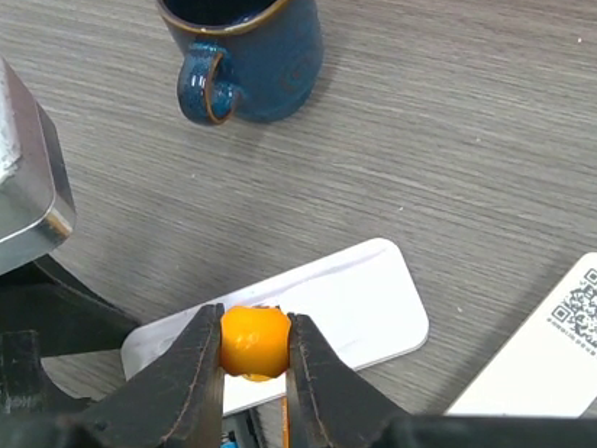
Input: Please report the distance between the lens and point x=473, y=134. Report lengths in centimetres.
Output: 27.5 cm
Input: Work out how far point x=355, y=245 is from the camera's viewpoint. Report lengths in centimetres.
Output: 26.5 cm
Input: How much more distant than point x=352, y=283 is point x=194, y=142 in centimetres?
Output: 5.0 cm
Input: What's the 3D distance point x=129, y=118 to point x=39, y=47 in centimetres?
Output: 8.8 cm
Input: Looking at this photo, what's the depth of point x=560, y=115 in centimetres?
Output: 27.1 cm
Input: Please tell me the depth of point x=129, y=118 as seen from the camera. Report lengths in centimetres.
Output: 31.3 cm
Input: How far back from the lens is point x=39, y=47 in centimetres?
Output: 34.4 cm
